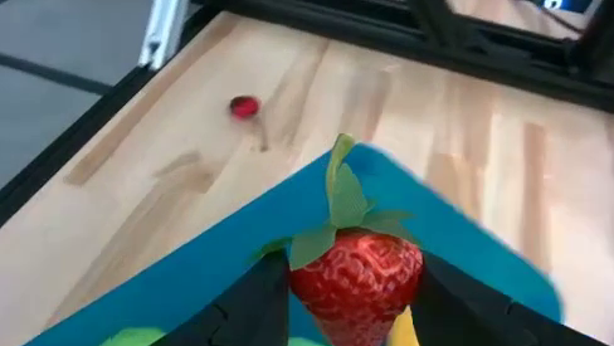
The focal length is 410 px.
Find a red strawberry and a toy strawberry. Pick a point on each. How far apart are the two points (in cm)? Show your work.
Red strawberry: pixel (354, 287), depth ≈ 9.0 cm
Toy strawberry: pixel (354, 257), depth ≈ 9.1 cm
Gap in the image plane ≈ 0.6 cm
Depth gap = 9.1 - 9.0 = 0.1 cm
Straight-line distance = sqrt(gap in the image plane^2 + depth gap^2) = sqrt(0.6^2 + 0.1^2) = 0.6 cm
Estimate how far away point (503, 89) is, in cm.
36.5
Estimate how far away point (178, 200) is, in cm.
25.9
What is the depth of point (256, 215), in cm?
18.7
